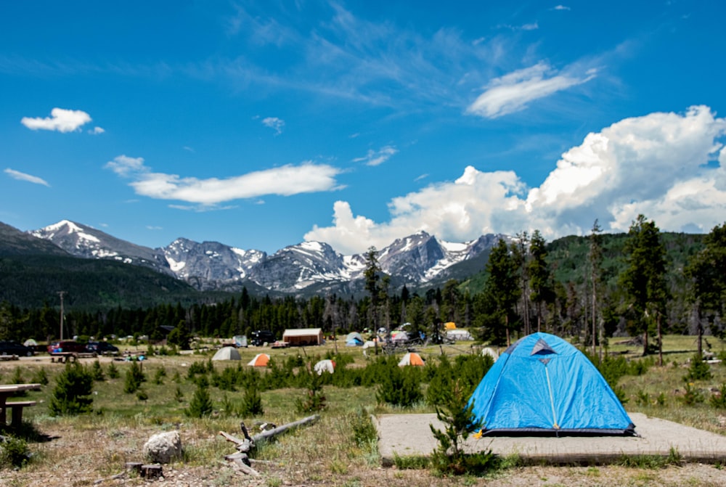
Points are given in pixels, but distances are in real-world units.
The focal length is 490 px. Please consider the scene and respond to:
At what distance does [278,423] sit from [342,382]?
1529 cm

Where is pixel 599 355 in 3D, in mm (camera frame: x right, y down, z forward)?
(16099, 7617, 33562)

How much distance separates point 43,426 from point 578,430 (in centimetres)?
1532

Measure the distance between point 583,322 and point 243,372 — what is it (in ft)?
180

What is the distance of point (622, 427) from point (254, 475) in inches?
331

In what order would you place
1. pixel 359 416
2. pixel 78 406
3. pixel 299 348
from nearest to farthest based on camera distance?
pixel 359 416, pixel 78 406, pixel 299 348

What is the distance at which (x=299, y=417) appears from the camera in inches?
664

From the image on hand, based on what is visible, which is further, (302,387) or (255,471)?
(302,387)

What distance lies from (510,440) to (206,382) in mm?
19563

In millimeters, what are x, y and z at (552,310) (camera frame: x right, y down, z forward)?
(26156, 9302, 67875)

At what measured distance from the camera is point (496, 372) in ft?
41.9

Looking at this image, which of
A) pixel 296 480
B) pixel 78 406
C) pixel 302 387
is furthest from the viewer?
pixel 302 387

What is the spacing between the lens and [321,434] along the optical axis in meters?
13.4

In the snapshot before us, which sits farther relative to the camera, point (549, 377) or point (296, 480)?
point (549, 377)

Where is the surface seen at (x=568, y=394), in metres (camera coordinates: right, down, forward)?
(5.00, 3.68, 12.01)

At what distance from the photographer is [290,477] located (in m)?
9.15

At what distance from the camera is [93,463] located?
1034 centimetres

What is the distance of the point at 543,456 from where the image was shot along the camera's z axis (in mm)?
9789

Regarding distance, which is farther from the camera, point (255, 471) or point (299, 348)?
point (299, 348)

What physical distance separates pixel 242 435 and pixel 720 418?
14022mm

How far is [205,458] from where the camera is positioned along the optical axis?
10.7 meters

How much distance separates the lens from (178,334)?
69812 millimetres

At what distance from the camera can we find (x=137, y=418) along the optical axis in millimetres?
16625
